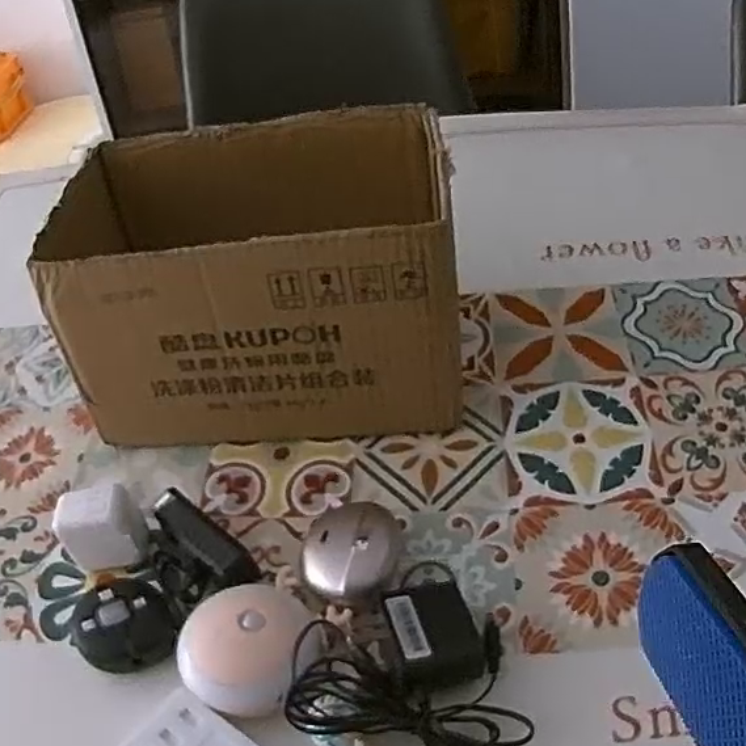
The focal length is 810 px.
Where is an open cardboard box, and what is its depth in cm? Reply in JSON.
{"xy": [258, 290], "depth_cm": 42.0}
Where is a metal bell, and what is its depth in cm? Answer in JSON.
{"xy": [353, 559], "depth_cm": 39.5}
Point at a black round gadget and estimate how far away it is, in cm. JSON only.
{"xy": [121, 624], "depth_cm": 38.6}
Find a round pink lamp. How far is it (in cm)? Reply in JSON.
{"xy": [245, 650], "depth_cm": 35.9}
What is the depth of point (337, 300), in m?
0.421
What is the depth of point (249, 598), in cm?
38.2
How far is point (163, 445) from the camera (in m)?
0.516
